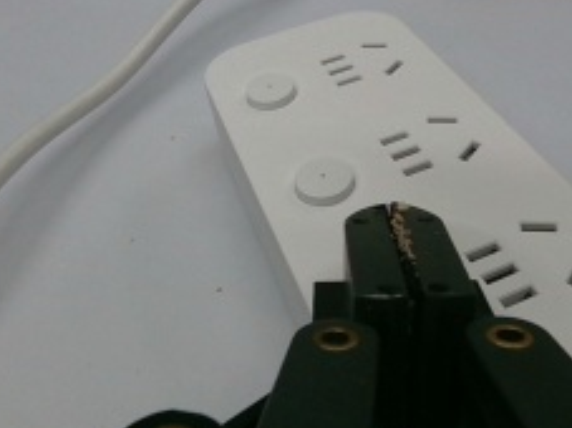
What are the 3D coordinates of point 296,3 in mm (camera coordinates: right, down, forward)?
(5, -97, 260)

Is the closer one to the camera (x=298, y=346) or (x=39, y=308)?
(x=298, y=346)

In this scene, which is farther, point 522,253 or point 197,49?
point 197,49

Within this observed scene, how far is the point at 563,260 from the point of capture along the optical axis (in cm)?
10.7

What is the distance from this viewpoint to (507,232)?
0.373 ft

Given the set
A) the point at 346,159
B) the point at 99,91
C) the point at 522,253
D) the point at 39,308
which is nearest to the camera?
the point at 522,253

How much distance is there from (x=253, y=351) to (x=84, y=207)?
0.085 metres

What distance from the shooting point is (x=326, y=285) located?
0.092 metres

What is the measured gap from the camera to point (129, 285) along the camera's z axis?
165 millimetres

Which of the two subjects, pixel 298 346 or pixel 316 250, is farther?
pixel 316 250

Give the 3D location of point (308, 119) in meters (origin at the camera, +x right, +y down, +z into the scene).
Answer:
(0.007, -0.026, 0.153)

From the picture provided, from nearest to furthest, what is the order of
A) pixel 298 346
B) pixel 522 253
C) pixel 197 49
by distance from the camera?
1. pixel 298 346
2. pixel 522 253
3. pixel 197 49

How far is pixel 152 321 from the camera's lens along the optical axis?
0.508 feet

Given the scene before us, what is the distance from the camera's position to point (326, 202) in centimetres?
12.9

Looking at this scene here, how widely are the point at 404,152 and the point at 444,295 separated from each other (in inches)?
2.68

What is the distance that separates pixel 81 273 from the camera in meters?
0.171

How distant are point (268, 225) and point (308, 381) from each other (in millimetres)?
72

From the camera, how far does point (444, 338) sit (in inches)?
2.97

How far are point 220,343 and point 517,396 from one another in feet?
0.325

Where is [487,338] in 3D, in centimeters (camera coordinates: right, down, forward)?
(2.6, 1.6, 6.9)

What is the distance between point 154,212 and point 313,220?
0.074 m

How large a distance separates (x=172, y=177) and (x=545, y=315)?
0.134 m

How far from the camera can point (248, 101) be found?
16.2cm
